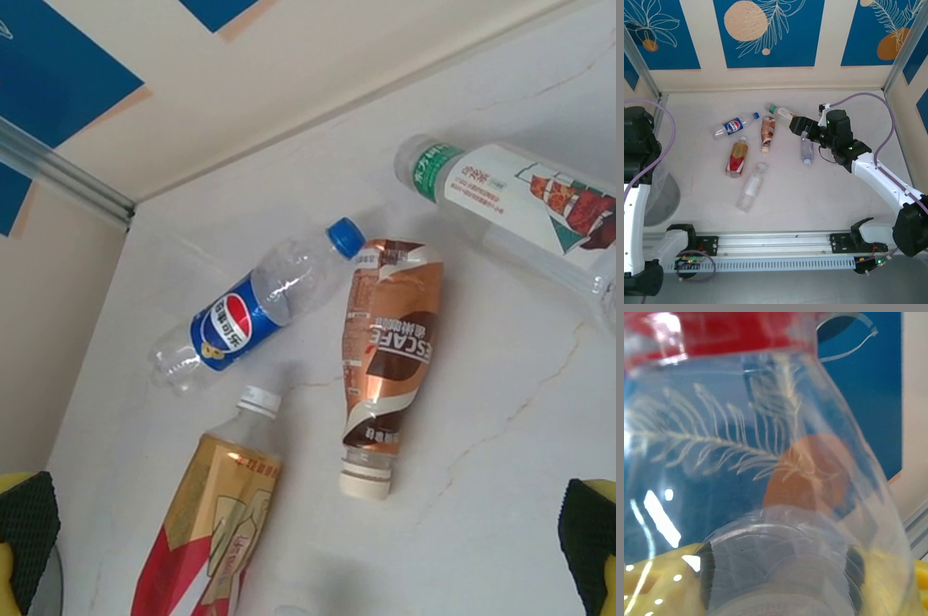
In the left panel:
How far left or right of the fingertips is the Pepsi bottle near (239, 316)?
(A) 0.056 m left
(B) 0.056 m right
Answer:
A
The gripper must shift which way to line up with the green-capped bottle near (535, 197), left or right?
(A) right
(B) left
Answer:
A
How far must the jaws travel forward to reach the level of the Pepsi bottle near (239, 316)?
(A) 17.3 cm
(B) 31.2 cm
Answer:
B
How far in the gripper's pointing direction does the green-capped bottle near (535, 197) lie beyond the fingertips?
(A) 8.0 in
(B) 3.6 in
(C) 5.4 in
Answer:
A
